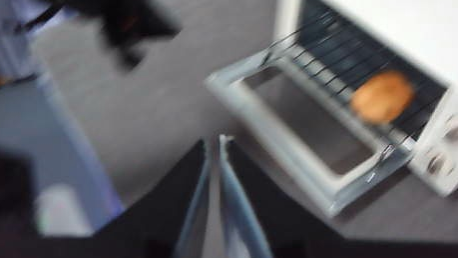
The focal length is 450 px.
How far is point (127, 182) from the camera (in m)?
0.659
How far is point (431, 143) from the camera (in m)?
0.597
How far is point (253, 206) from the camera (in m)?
0.090
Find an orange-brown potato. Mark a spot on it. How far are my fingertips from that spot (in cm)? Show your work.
Where the fingertips would meet: pixel (220, 149), depth ≈ 13.4 cm
Orange-brown potato: pixel (384, 96), depth ≈ 61.0 cm
Ahead = object depth - fingertip depth = 61.0 - 13.4 = 47.6 cm
Right of the fingertips ≈ 22.2 cm
Down from the fingertips ≈ 1.9 cm
Total distance = √(ahead² + right² + down²) = √(47.6² + 22.2² + 1.9²) = 52.6 cm
